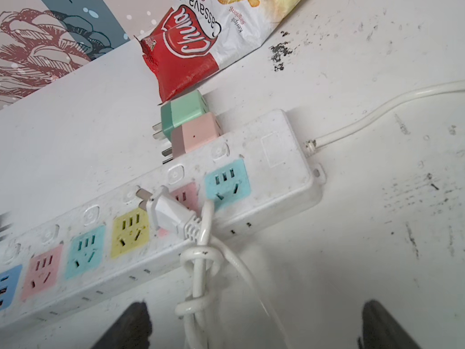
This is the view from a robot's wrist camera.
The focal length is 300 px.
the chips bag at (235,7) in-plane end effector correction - Left by 1.8 cm; up by 5.9 cm
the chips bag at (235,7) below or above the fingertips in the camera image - Above
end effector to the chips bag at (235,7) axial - 32.2 cm
